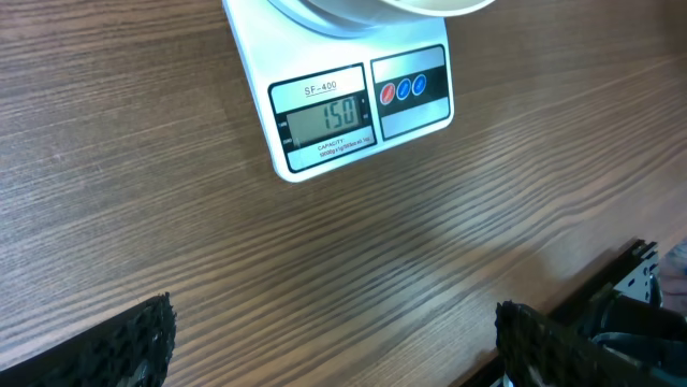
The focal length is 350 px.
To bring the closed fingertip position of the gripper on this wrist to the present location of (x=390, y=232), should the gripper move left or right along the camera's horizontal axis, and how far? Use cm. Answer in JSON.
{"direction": "right", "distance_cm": 3.7}

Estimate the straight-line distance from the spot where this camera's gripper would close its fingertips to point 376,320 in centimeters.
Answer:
19.8

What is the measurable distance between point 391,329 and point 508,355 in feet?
0.67

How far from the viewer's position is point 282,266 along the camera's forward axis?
0.776 feet

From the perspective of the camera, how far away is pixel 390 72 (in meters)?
0.24

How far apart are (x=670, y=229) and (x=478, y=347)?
41.3 cm

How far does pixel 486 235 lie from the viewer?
0.33 meters

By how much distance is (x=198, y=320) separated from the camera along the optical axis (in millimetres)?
215

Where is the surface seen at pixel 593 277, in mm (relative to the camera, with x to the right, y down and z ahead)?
(310, 104, 431)

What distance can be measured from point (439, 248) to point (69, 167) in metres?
0.26

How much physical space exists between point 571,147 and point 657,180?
0.722 ft

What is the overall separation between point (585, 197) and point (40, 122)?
491 millimetres

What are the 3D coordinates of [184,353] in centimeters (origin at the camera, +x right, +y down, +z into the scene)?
(-9.9, 9.7, 21.3)

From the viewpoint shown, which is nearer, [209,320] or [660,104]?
[209,320]

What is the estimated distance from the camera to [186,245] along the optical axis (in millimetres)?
206

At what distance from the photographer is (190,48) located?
19.6 centimetres

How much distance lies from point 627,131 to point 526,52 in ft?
0.71

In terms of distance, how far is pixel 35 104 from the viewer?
16.8 cm

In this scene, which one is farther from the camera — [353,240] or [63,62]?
[353,240]

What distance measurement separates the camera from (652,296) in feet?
1.46

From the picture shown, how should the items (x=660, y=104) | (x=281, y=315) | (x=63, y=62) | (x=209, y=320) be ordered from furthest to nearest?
(x=660, y=104), (x=281, y=315), (x=209, y=320), (x=63, y=62)

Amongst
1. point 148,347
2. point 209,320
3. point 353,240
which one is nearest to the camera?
point 148,347

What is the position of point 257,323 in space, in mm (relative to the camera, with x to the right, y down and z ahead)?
(-59, 86, 232)

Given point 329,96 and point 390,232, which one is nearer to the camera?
point 329,96

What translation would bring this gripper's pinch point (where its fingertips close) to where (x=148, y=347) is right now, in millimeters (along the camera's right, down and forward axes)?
(-47, 3, -11)

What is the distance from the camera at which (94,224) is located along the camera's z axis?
184 mm

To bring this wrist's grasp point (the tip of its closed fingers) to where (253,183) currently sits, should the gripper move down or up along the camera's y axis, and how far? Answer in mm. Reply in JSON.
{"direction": "up", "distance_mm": 41}
